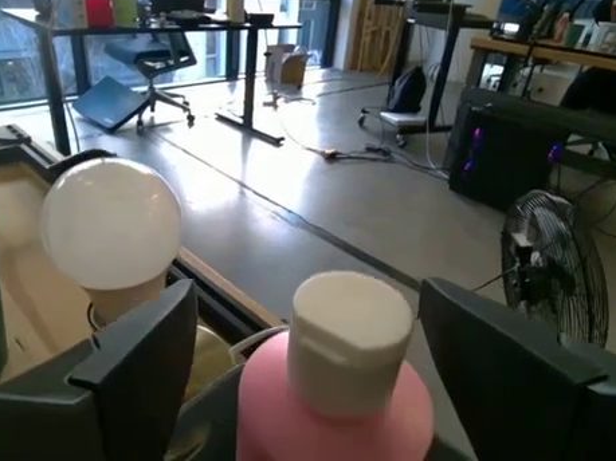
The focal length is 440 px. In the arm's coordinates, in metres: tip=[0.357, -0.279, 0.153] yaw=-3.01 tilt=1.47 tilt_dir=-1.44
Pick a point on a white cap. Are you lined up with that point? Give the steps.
White cap: at (352, 320)
Where the gripper would land if it went straight down: (317, 292)
Offset right in the picture ≈ 0.006 m
Offset up in the picture ≈ -0.016 m
Picture right, in the arm's axes = (cos(yaw), sin(yaw)) = (cos(-3.01), sin(-3.01)) = (-0.991, -0.131)
Picture up, in the arm's axes = (-sin(yaw), cos(yaw)) = (0.131, -0.991)
Move = offset right * picture right + offset up * picture up = 0.006 * (-0.991, -0.131) + (-0.016) * (0.131, -0.991) = (-0.008, 0.015) m
Target = tip + move = (0.357, -0.279) + (-0.008, 0.015) = (0.349, -0.264) m
Length of the move = sqrt((-0.008)^2 + 0.015^2) = 0.017 m
Lined up (within 0.02 m)? 0.017 < 0.02, so yes
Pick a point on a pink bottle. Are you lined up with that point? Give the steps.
Pink bottle: at (334, 406)
Where the gripper would land if it went straight down: (317, 292)
Offset right in the picture ≈ 0.003 m
Offset up in the picture ≈ -0.024 m
Picture right, in the arm's axes = (cos(yaw), sin(yaw)) = (cos(-3.01), sin(-3.01)) = (-0.991, -0.131)
Picture up, in the arm's axes = (-sin(yaw), cos(yaw)) = (0.131, -0.991)
Move = offset right * picture right + offset up * picture up = 0.003 * (-0.991, -0.131) + (-0.024) * (0.131, -0.991) = (-0.006, 0.023) m
Target = tip + move = (0.357, -0.279) + (-0.006, 0.023) = (0.351, -0.256) m
Length of the move = sqrt((-0.006)^2 + 0.023^2) = 0.024 m
Lined up (within 0.02 m)? 0.024 >= 0.02, so no
